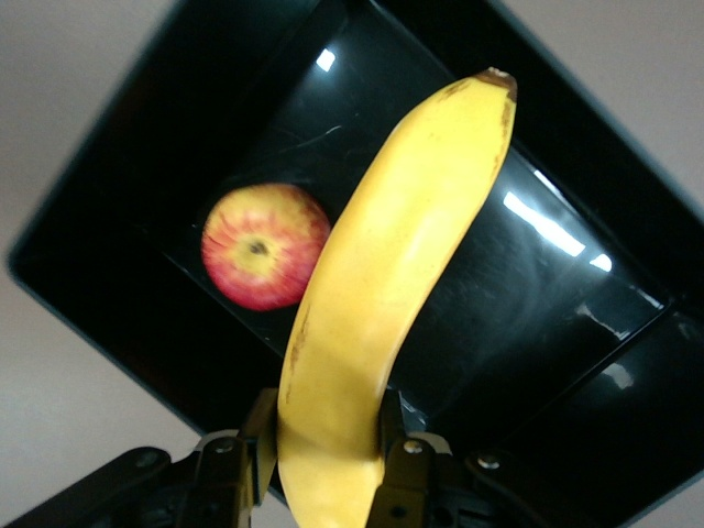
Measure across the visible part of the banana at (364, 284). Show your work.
True span: about 3.5 cm
Edge pixels: (315, 266), (420, 306)
Span in pixels = sqrt((420 - 315)^2 + (306 - 266)^2) = 112 px
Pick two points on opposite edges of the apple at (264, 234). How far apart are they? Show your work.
True span: about 7.3 cm
Edge pixels: (235, 302), (286, 184)
Span in pixels = sqrt((286 - 235)^2 + (302 - 184)^2) = 129 px
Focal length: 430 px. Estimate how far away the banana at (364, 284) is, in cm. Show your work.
Depth = focal length * true span / span in pixels = 430 * 3.5 / 112 = 13.4 cm
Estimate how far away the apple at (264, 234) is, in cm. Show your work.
Depth = focal length * true span / span in pixels = 430 * 7.3 / 129 = 24.3 cm
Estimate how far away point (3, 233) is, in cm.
32.2
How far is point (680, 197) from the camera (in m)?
0.175
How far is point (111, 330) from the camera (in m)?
0.229
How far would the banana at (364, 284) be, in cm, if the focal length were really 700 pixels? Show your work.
Depth = focal length * true span / span in pixels = 700 * 3.5 / 112 = 21.9 cm
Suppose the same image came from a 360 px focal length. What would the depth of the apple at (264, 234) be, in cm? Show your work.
Depth = focal length * true span / span in pixels = 360 * 7.3 / 129 = 20.4 cm
